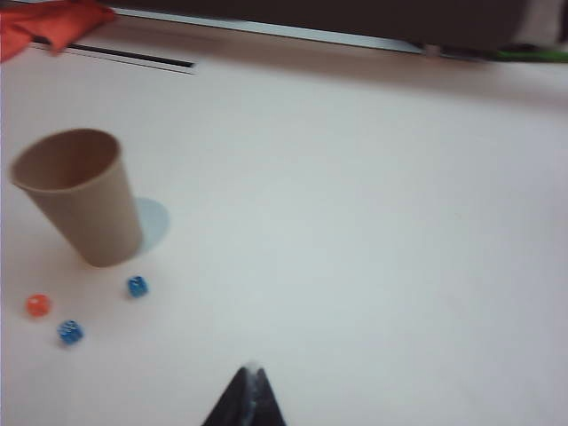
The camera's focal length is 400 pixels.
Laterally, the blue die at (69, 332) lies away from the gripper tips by 5.8 inches to the left.
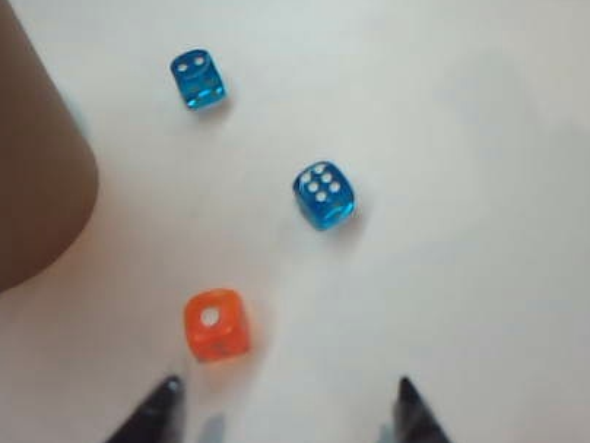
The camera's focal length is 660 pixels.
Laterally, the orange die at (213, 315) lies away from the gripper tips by 0.8 inches to the left.
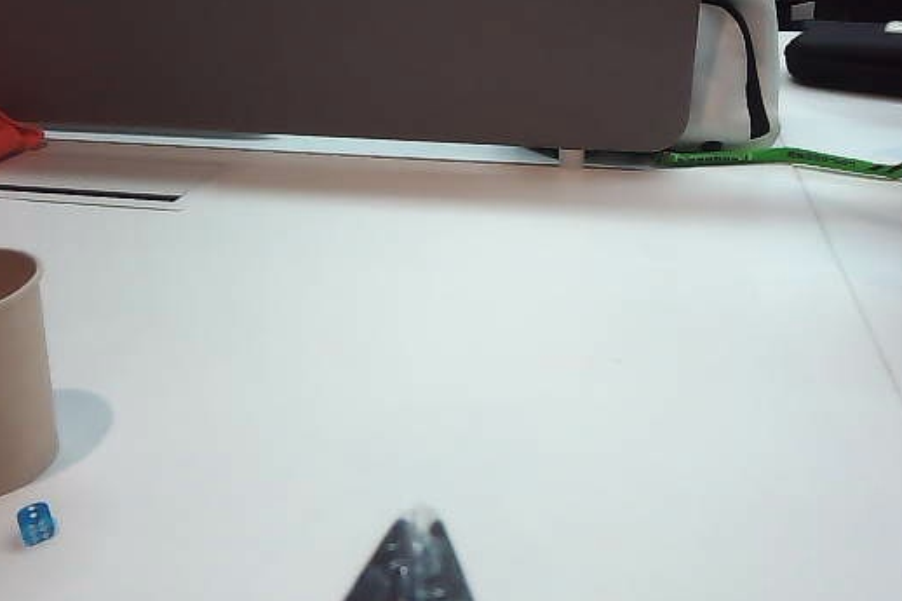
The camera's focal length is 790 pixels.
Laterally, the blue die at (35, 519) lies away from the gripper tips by 7.0 inches to the left.
